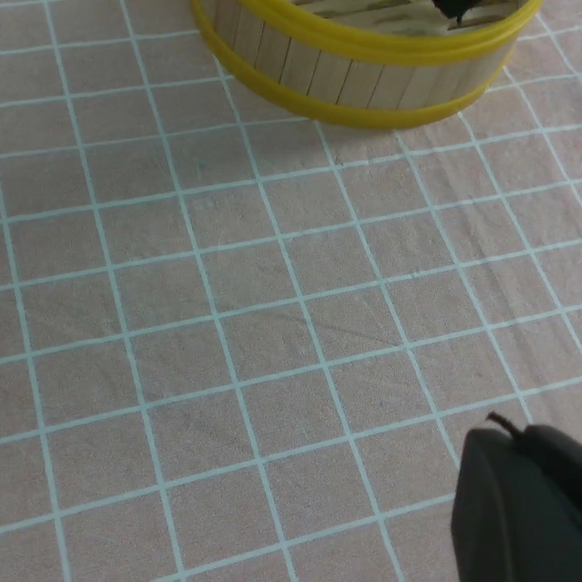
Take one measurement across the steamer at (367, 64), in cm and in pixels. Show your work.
True span ≈ 17.8 cm
Edge pixels: (222, 64), (505, 64)
Span in pixels = 505 − 222 = 283 px
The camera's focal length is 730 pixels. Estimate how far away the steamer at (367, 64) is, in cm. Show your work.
Depth = focal length × true span / span in pixels = 730 × 17.8 / 283 = 45.9 cm
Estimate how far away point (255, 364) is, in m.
0.376
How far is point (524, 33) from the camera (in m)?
0.536
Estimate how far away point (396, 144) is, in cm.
46.1
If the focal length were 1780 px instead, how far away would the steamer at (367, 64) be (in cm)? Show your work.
Depth = focal length × true span / span in pixels = 1780 × 17.8 / 283 = 112.0 cm
